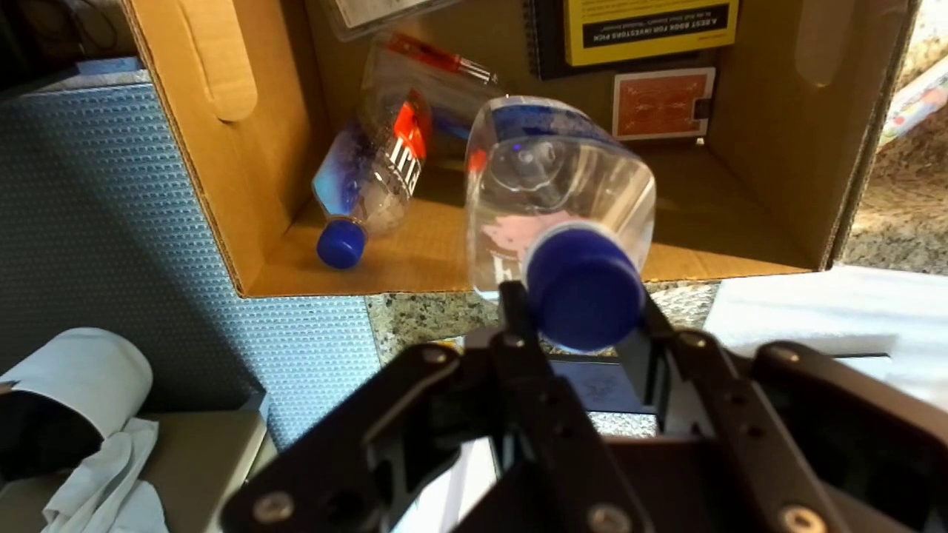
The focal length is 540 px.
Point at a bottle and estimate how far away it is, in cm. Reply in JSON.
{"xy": [561, 186], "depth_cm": 18.5}
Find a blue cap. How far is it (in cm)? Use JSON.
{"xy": [341, 245], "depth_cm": 36.5}
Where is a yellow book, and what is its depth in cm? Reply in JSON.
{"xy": [620, 30], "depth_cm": 46.6}
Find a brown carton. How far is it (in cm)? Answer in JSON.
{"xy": [255, 158], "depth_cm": 39.5}
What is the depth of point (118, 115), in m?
1.464
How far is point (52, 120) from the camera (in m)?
1.472
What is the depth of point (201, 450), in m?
1.814
